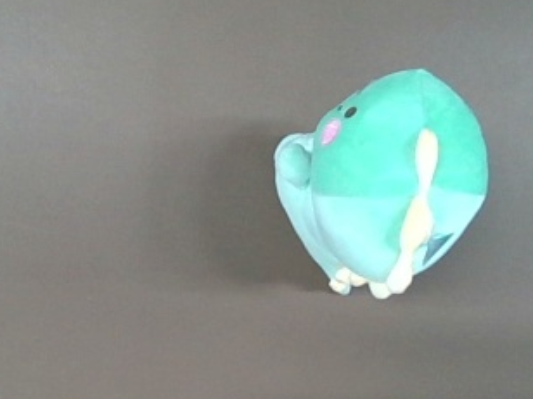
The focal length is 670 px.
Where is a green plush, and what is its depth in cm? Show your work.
Pixel: (383, 187)
Endpoints: (339, 104), (439, 258)
Size in pixels = √((439 - 339)² + (258 - 104)²) = 184 px
Actual size ≈ 10.9 cm
Distance from the camera = focal length × actual size / size in pixels = 670 × 10.9 / 184 = 39.7 cm
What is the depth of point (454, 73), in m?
0.536
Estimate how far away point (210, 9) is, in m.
0.538
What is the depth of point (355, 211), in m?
0.397
